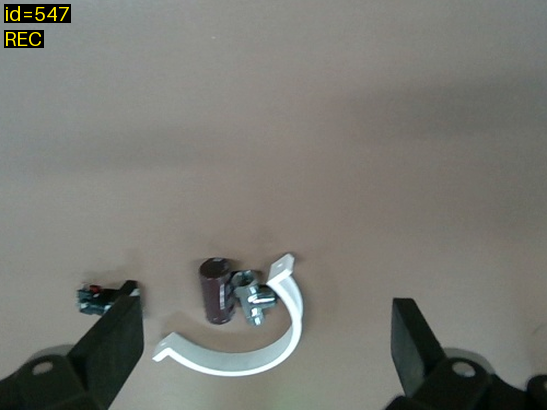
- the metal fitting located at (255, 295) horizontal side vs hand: Left
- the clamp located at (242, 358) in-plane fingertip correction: Left by 5 centimeters, then down by 18 centimeters
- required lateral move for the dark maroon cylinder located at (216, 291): Left
